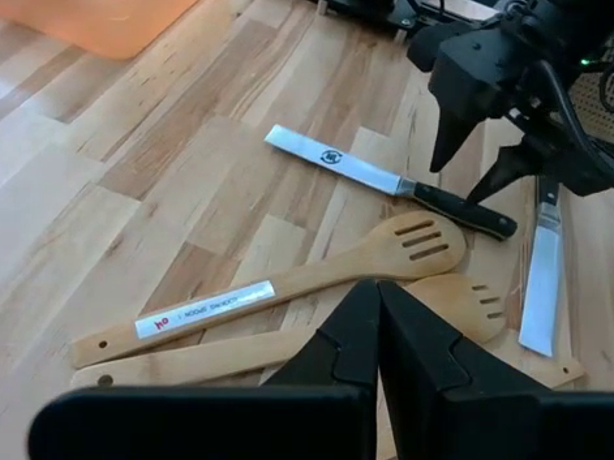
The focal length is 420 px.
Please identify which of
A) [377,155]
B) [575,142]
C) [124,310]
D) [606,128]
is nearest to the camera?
[575,142]

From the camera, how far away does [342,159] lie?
39.2 centimetres

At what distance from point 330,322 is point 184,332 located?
21.7cm

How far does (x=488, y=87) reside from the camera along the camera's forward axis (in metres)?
0.26

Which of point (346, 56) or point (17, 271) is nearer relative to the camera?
point (17, 271)

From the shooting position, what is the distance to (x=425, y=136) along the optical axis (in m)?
0.44

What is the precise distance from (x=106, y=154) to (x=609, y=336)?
439mm

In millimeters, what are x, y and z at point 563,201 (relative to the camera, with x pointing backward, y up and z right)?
(-420, 30, 268)

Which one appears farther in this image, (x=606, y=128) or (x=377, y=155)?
(x=606, y=128)

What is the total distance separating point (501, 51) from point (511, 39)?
0.01 metres

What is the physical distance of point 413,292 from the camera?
317mm

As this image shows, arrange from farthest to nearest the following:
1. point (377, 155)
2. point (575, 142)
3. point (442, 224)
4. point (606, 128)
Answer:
1. point (606, 128)
2. point (377, 155)
3. point (442, 224)
4. point (575, 142)

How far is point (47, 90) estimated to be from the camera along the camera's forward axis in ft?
1.24

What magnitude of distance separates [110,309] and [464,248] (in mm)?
276

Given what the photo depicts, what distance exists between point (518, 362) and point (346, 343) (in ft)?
0.95

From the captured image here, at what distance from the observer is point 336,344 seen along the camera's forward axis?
0.231ft

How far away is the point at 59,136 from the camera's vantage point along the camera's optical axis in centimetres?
35.2

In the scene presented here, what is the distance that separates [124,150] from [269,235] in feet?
0.46

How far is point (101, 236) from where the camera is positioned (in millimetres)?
307

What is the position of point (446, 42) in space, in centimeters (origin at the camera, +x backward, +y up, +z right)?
(-27.3, 12.4, 9.2)

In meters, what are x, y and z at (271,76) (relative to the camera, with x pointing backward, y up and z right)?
(-0.447, 0.161, -0.036)

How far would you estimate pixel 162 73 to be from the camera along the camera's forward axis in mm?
418

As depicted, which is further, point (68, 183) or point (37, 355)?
point (68, 183)
